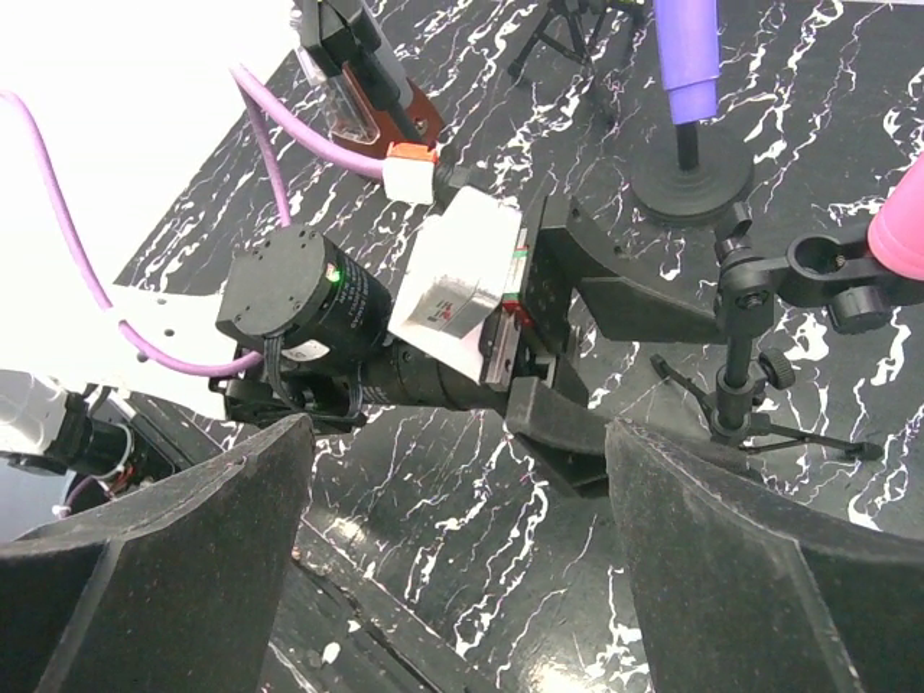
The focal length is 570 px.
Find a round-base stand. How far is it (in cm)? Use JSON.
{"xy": [674, 195], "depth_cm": 51.5}
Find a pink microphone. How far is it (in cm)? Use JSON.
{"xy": [897, 230], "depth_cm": 17.5}
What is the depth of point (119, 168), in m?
0.825
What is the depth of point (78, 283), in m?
0.310
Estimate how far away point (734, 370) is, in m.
0.268
